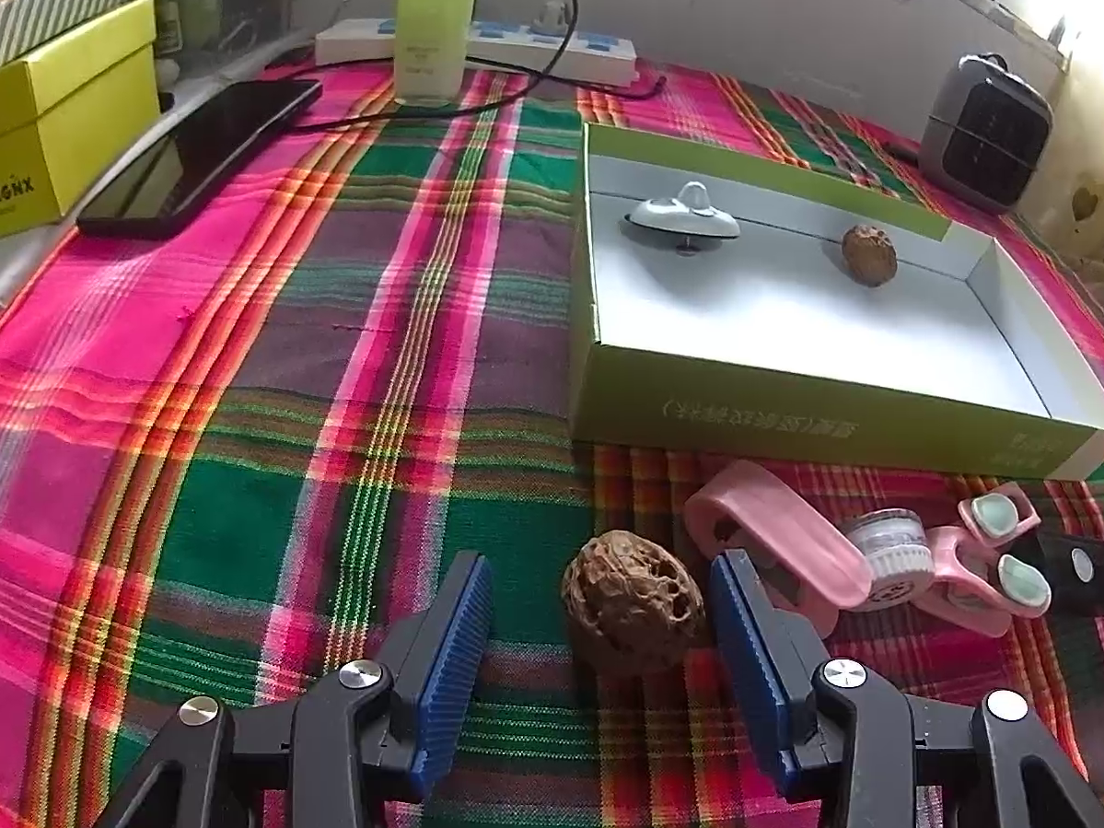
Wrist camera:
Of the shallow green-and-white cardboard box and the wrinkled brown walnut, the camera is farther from the shallow green-and-white cardboard box.
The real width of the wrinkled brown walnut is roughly 0.03 m.
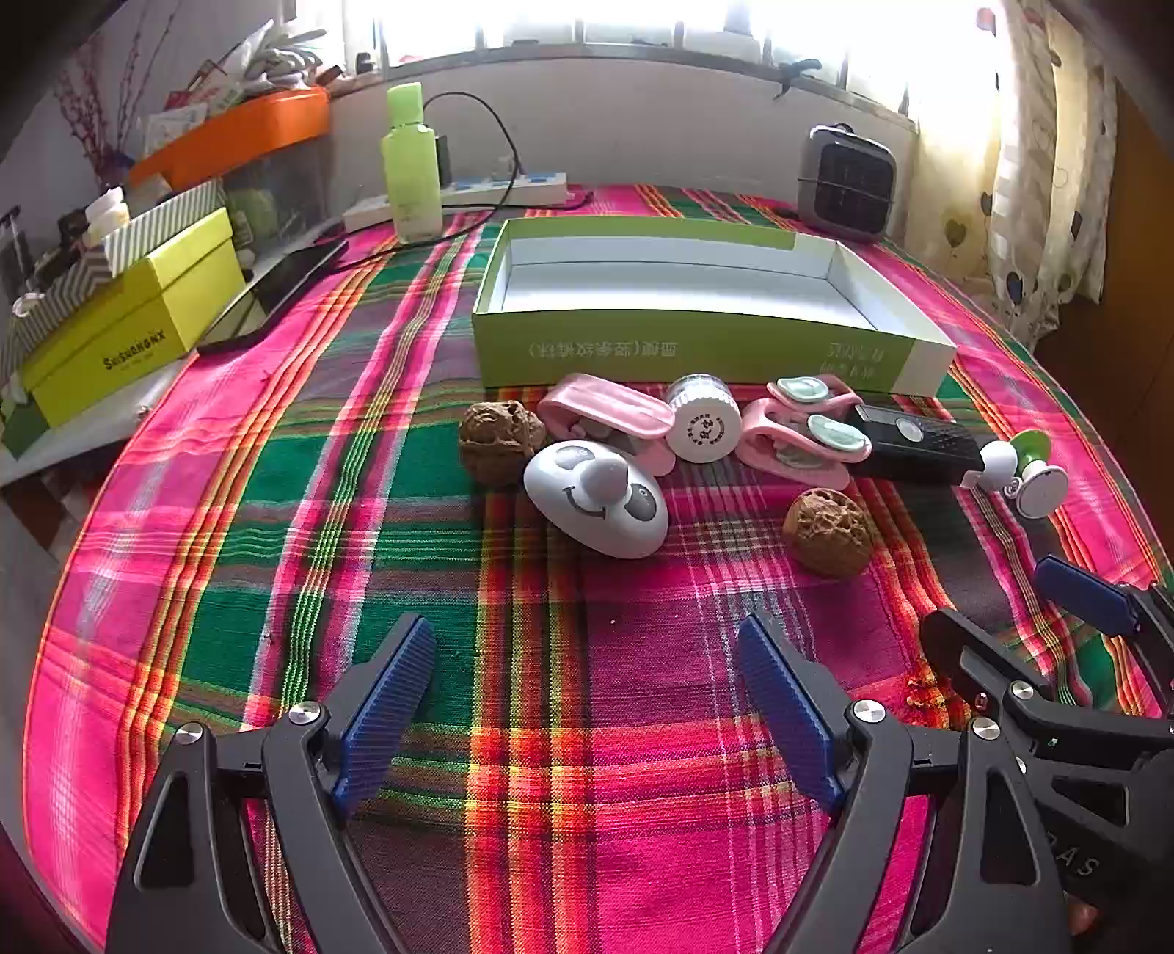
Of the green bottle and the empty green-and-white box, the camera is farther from the green bottle.
